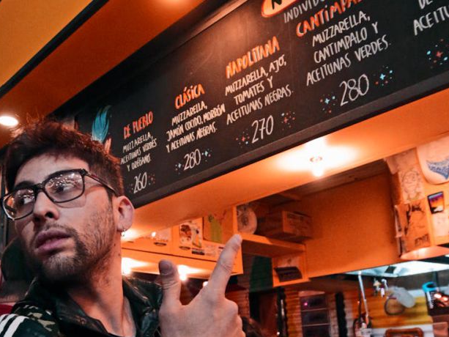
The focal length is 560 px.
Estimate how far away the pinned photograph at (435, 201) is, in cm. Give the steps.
Opposite edges: (435, 192), (435, 213)
Actual span ~ 16.0 cm
Span in pixels = 213 - 192 = 21 px
Depth = focal length * actual span / span in pixels = 560 * 16.0 / 21 = 426.7 cm
